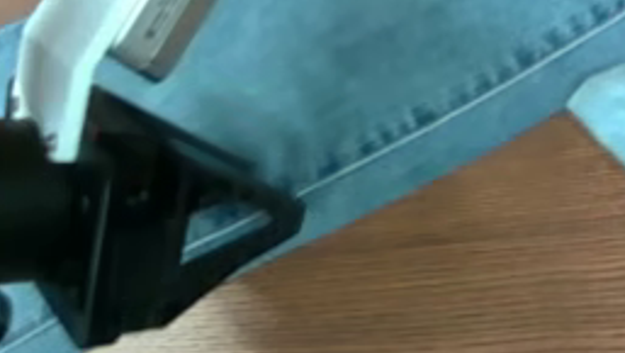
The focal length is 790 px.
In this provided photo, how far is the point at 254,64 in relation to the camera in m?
0.361

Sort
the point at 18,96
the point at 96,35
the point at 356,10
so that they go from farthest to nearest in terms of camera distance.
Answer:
the point at 356,10 > the point at 18,96 > the point at 96,35

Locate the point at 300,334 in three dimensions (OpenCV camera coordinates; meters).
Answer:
(-0.006, 0.067, 0.336)

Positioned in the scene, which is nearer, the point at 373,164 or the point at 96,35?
the point at 96,35

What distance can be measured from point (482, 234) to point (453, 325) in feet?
0.123

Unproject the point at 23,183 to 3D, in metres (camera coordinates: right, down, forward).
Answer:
(-0.090, 0.002, 0.240)

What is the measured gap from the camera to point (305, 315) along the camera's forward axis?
33.6cm

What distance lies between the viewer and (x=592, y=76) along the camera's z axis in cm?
31.2

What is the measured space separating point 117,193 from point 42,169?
0.084ft

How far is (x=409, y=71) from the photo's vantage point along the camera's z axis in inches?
13.25

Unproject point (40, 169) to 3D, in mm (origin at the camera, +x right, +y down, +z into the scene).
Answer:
(-86, -2, 245)

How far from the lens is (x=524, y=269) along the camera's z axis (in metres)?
0.311

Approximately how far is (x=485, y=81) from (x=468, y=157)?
32mm

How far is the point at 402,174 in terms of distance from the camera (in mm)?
332

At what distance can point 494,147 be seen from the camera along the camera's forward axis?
32.1 centimetres

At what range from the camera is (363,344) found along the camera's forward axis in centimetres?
32.6

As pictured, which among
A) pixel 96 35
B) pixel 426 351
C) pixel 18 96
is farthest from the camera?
pixel 426 351

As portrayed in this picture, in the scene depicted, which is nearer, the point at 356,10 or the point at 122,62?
the point at 122,62

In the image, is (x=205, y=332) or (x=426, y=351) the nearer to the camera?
(x=426, y=351)

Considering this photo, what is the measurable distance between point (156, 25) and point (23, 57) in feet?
0.175

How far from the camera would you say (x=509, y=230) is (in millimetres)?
315

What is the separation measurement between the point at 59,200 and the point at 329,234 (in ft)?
0.419

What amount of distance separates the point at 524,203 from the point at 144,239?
15.1 cm
